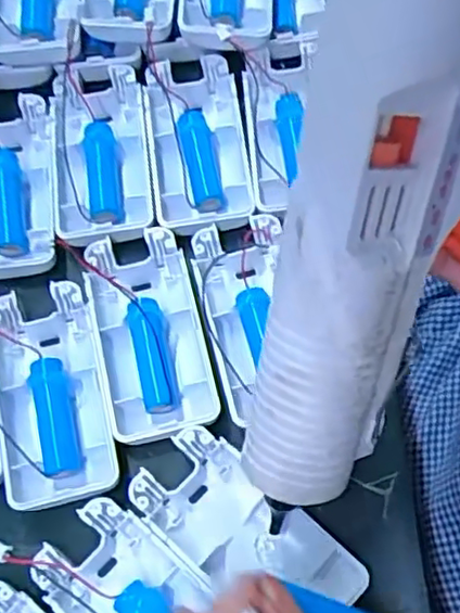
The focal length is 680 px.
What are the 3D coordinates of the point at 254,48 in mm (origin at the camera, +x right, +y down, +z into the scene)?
(13, -123, 343)

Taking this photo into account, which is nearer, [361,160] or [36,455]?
[361,160]

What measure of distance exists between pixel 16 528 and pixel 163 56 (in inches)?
9.25

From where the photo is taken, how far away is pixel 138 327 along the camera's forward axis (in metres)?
0.291

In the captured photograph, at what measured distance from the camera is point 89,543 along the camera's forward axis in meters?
0.267

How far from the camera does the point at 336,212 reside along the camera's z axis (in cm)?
18.4

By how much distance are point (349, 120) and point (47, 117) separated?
207 millimetres

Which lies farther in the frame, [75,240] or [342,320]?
[75,240]

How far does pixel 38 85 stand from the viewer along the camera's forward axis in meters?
0.363

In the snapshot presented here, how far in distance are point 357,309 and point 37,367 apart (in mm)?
151

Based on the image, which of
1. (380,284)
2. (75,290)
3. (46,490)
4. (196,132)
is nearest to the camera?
(380,284)

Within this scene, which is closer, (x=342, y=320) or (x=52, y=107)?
(x=342, y=320)

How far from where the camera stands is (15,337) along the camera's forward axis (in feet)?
0.991

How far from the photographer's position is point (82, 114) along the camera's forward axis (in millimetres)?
354

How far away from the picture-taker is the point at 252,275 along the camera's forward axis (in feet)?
1.024

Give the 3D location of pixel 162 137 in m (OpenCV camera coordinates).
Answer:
(-0.031, -0.079, 0.335)

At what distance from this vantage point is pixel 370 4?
0.169 meters

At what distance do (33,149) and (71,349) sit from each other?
108mm

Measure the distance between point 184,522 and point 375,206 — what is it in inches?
5.87

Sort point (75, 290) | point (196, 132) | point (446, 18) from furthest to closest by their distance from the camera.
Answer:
point (196, 132)
point (75, 290)
point (446, 18)

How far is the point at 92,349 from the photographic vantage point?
0.946 feet

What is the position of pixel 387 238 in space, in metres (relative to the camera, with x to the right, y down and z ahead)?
(0.045, -0.019, 0.193)

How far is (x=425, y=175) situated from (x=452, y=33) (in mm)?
38
